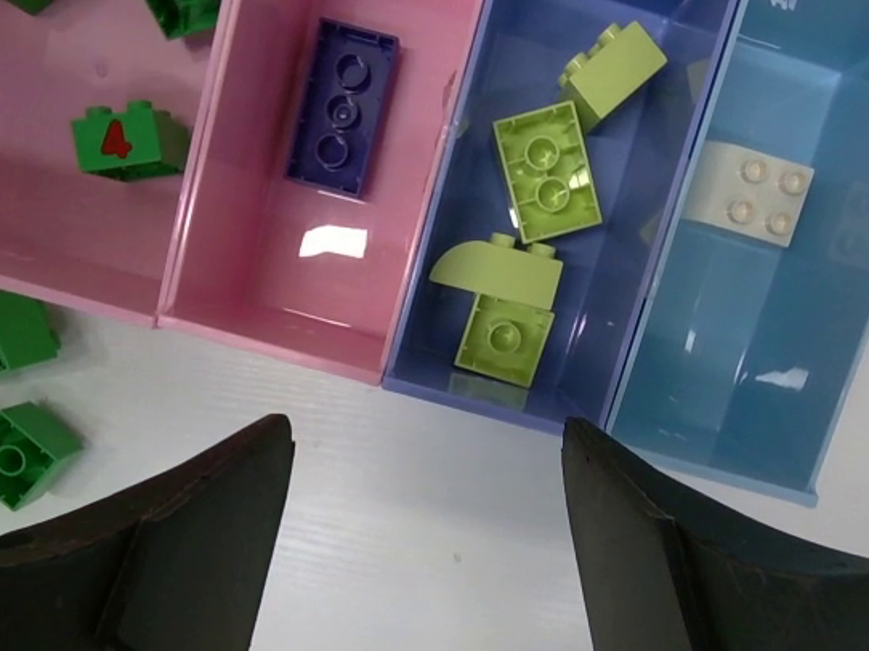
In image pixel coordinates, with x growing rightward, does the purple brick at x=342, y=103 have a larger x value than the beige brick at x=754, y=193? no
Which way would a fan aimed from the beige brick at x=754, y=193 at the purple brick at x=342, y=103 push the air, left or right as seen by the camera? left
